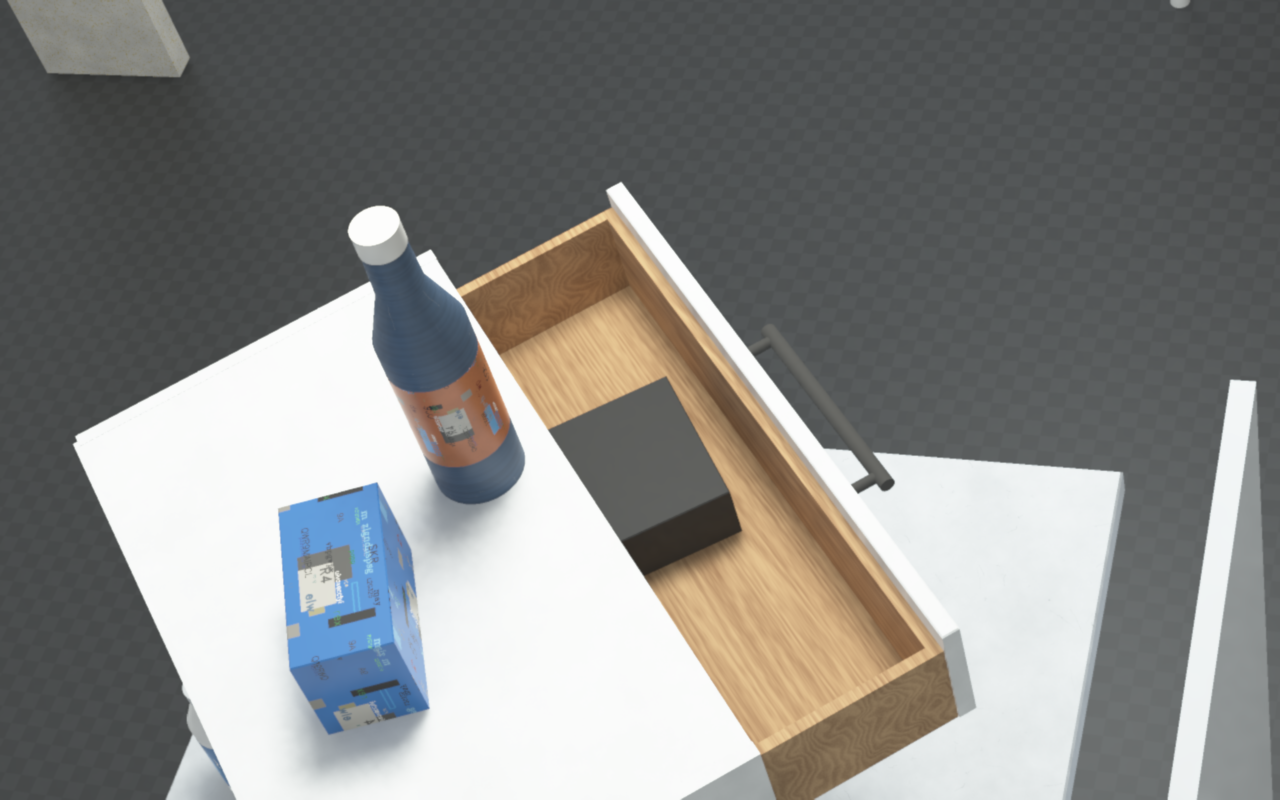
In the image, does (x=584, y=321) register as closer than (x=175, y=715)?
Yes

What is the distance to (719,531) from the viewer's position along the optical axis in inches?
63.90

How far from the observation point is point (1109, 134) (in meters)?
3.501

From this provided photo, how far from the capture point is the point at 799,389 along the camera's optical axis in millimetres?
3334

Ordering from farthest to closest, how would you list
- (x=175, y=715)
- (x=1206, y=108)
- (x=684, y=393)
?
(x=1206, y=108) > (x=175, y=715) > (x=684, y=393)

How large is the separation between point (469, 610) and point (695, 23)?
243.3 centimetres

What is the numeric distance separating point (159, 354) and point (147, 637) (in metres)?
0.507

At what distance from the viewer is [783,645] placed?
5.151 ft

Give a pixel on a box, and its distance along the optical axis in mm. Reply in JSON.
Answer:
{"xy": [650, 475], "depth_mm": 1621}

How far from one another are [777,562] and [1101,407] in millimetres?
1678

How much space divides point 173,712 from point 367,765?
183.1 cm

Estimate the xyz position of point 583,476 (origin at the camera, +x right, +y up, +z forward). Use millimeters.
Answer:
(-37, -51, 1632)

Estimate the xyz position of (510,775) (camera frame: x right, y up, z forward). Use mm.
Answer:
(-75, -218, 1434)

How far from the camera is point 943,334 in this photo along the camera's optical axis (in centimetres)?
334.0

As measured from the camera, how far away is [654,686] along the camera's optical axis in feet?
4.759

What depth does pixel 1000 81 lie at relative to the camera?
3.612 meters

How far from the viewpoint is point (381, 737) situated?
147.0cm

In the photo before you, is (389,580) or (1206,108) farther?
(1206,108)
